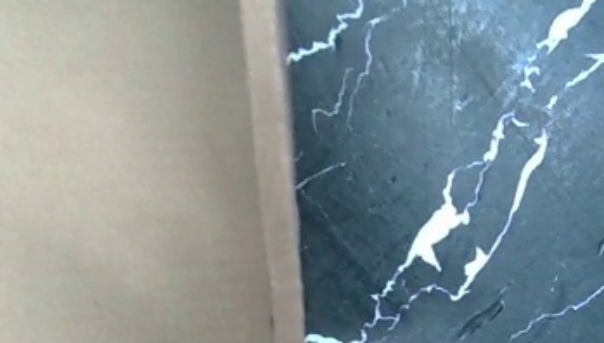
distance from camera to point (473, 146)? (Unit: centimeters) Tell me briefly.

Around 17.2 centimetres.

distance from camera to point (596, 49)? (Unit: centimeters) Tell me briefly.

Around 16.7 centimetres.

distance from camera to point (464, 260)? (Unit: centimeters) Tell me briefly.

Around 17.6 centimetres.

